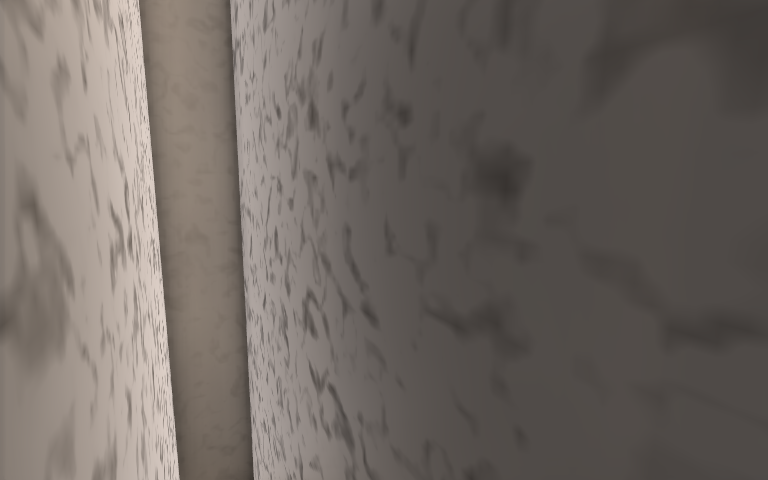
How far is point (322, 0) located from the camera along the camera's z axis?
0.794 ft

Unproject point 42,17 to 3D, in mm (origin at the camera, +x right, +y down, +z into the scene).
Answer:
(-94, -61, 103)

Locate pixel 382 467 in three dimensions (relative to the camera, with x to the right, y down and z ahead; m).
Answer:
(-0.001, 0.128, 0.210)

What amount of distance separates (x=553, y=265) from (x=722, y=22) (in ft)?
0.200

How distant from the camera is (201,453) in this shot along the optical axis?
650 mm

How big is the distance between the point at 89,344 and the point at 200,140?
0.527 meters

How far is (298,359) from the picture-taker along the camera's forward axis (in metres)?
0.356

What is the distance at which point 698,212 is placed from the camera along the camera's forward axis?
74mm

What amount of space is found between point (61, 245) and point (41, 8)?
65mm

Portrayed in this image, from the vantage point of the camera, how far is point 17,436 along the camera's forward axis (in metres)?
0.070

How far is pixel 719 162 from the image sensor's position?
0.071 m

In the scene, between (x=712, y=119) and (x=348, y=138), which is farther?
(x=348, y=138)

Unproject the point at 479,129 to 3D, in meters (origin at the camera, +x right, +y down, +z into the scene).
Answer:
(0.032, -0.037, 0.126)

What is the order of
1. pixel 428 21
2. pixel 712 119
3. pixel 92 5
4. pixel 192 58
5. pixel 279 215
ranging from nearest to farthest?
pixel 712 119
pixel 428 21
pixel 92 5
pixel 279 215
pixel 192 58

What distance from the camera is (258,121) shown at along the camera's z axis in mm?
447

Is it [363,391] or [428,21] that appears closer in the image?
[428,21]

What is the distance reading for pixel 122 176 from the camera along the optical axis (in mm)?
234

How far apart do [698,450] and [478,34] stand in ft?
0.410

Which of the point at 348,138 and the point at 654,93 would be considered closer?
the point at 654,93

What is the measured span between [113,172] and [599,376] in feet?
0.779

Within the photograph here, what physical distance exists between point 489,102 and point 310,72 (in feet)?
0.625

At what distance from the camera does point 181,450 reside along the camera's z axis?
2.079 feet

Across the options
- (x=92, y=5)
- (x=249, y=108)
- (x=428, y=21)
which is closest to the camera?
(x=428, y=21)
